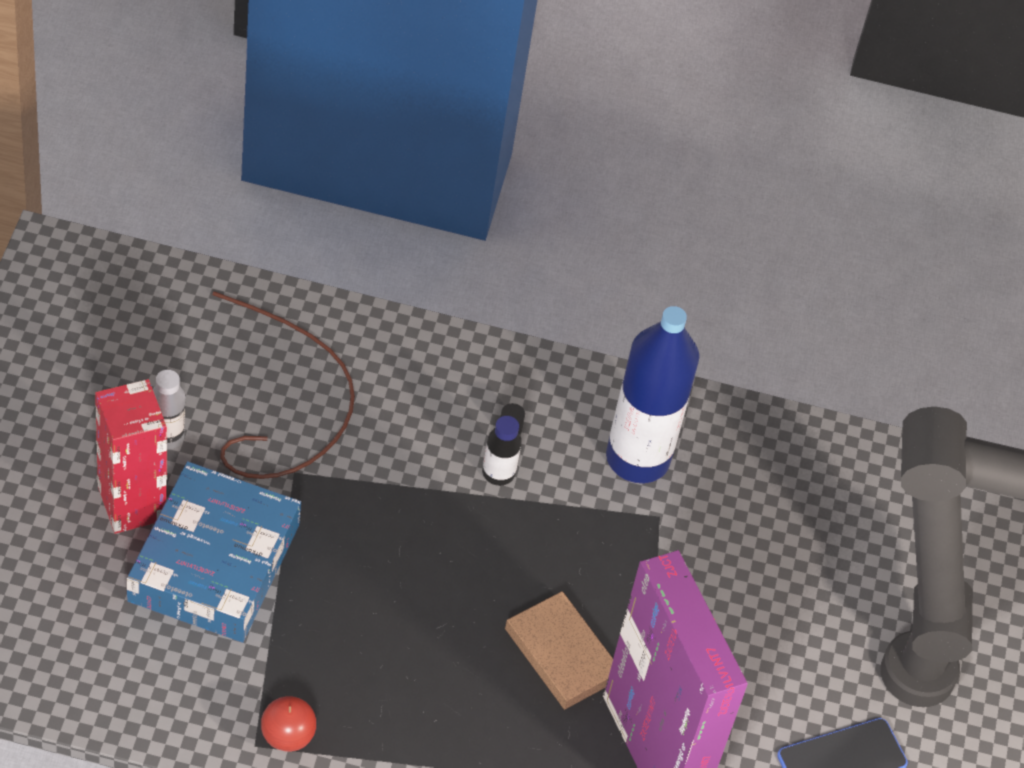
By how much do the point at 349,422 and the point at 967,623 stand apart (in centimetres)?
86.0

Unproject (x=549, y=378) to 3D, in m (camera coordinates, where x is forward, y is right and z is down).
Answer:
(3.706, 0.051, -0.007)

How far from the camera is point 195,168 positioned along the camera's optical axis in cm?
495.8

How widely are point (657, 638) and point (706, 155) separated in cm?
207.2

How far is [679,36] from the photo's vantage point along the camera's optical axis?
528.3 centimetres

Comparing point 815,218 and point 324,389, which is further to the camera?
point 815,218

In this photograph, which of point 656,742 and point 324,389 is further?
point 324,389

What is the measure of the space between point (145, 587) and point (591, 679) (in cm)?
56.8

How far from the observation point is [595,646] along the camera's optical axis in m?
3.44

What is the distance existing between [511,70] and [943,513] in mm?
1641

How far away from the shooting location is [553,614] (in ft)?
11.35

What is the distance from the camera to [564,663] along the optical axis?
134.63 inches

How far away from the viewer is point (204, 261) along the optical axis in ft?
12.34

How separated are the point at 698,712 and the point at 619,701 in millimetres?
267

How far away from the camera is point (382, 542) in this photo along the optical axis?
11.558ft

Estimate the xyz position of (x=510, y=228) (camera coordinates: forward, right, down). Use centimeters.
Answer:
(495.6, -0.3, -28.3)

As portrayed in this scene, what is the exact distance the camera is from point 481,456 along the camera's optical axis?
11.873 feet

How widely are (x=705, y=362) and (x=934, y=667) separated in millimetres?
1471

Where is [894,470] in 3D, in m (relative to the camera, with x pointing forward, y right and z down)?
(3.679, 0.516, 0.117)

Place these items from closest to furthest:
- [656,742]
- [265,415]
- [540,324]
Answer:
[656,742] < [265,415] < [540,324]

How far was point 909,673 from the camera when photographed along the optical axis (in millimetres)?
3449

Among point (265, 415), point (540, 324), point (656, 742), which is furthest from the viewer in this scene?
point (540, 324)

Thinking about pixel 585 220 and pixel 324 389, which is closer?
pixel 324 389
